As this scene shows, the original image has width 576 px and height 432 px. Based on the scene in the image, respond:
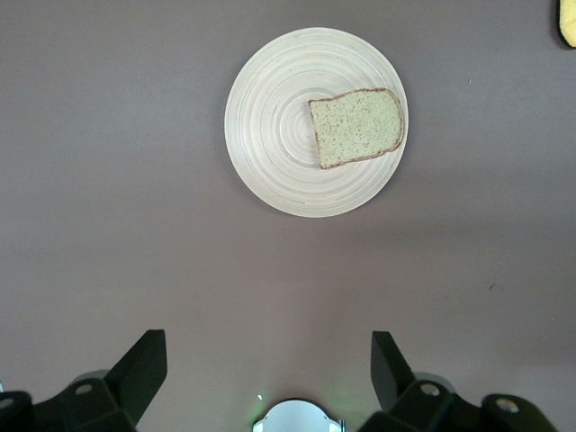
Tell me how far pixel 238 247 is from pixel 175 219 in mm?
131

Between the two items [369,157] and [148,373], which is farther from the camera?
[369,157]

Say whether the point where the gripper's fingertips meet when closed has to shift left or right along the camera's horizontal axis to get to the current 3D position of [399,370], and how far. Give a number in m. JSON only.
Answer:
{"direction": "right", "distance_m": 0.047}

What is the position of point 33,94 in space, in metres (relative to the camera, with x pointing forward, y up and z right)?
(0.619, 0.225, -0.460)

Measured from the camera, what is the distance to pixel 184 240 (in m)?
0.670

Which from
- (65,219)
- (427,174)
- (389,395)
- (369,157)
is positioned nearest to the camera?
(389,395)

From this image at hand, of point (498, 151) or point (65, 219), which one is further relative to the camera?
point (65, 219)

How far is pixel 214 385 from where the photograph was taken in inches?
29.20

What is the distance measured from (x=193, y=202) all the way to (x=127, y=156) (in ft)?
0.475

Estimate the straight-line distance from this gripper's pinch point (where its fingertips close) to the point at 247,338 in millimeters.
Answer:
582

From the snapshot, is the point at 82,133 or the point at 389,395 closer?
the point at 389,395

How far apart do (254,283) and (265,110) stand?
1.072ft

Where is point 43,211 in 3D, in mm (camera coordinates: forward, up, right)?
(669, 17, -478)

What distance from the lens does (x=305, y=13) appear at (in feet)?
1.892

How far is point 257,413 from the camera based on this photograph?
753 millimetres

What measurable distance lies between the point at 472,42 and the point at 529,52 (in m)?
0.095

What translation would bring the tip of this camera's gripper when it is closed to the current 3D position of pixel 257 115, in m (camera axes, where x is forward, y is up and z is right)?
(0.426, 0.239, -0.046)

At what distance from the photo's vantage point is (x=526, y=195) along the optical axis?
0.621m

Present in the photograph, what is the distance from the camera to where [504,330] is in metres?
0.684

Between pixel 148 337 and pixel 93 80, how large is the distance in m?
0.623

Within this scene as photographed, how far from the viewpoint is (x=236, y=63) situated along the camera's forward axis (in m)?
0.598

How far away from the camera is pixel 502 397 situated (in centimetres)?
9.9

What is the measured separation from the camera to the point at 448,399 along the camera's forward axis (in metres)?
0.100

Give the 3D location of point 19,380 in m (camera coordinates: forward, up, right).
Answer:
(0.760, -0.352, -0.595)

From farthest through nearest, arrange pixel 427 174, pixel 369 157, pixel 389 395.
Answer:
pixel 427 174
pixel 369 157
pixel 389 395

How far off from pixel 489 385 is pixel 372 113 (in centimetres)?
60.4

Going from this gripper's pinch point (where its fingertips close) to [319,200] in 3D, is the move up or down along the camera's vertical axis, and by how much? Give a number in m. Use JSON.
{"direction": "up", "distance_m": 0.097}
